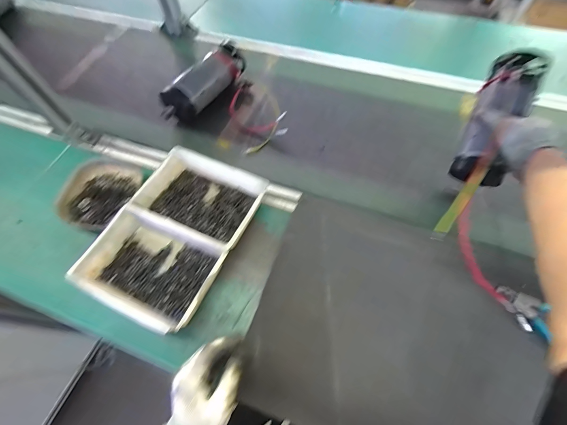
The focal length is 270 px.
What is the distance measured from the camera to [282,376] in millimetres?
386

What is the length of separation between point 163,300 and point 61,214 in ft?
0.935

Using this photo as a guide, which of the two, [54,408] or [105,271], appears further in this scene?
[54,408]

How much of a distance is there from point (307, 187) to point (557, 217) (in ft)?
1.142

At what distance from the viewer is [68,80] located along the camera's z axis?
0.711 m

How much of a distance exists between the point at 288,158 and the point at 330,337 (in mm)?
347

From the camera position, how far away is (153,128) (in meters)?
0.682

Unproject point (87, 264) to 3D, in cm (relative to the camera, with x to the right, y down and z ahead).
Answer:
(-31.2, 8.3, 42.8)

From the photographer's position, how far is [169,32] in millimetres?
762

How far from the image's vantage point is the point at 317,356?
1.315 ft

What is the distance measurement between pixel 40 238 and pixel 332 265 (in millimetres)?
537

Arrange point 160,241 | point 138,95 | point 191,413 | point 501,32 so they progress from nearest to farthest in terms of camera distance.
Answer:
point 191,413, point 160,241, point 138,95, point 501,32

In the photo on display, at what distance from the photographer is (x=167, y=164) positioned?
1.658 ft

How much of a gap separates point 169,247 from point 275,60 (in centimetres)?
53.3

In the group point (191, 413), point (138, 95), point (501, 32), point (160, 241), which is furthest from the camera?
point (501, 32)

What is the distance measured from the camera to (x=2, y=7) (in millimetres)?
848

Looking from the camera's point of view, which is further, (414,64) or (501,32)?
(414,64)

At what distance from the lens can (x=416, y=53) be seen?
0.920 meters

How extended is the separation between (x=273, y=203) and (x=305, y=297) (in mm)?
180

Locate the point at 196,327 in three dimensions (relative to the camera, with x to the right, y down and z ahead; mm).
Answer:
(-134, 177, 411)

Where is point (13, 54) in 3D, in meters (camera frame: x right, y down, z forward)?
(-0.433, -0.254, 0.430)

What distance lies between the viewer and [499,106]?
0.408 meters
